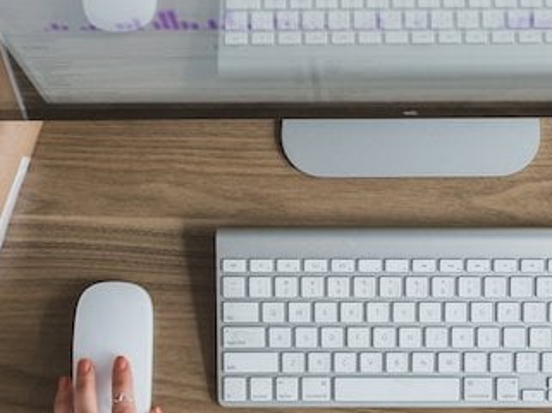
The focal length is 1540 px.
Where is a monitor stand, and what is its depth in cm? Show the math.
Location: (408, 145)
Edges: (284, 148), (535, 145)
Size in pixels = √((535 - 284)² + (148 - 145)²) = 251 px
True size ≈ 18.1 cm
Depth = focal length · true size / size in pixels = 1540 · 18.1 / 251 = 111.1 cm
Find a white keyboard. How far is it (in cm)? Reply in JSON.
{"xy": [410, 315], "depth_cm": 110.7}
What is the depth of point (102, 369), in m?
1.11
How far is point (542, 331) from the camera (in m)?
1.11
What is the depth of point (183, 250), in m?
1.13
